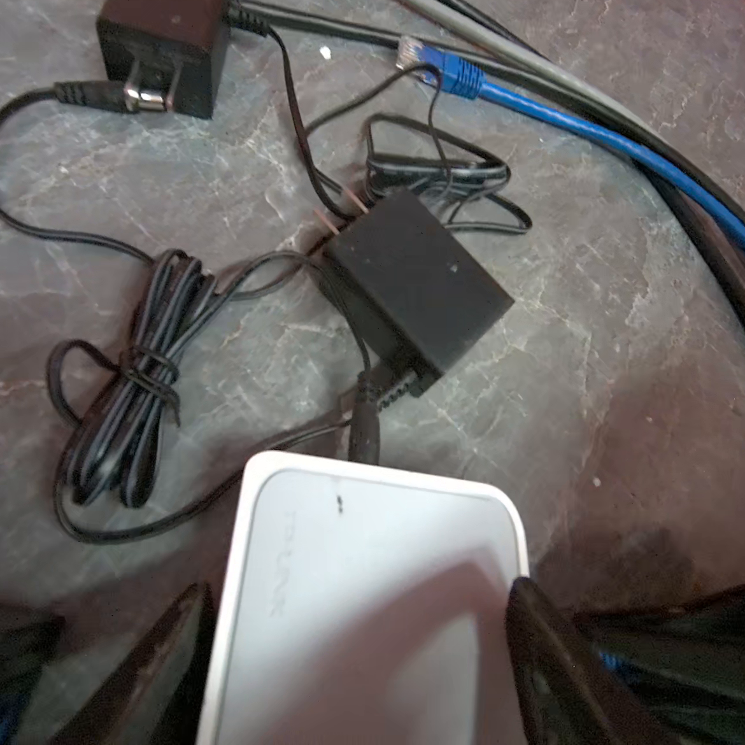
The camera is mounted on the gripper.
[request] What's the along-axis gap between the gripper tips and the white switch at pixel 383,530 in metres?
[reply] 0.008 m
[request] In the tool frame, what is the left/right and up/down move toward the white switch at pixel 383,530 in metres?
[reply] right: 0.006 m; up: 0.013 m
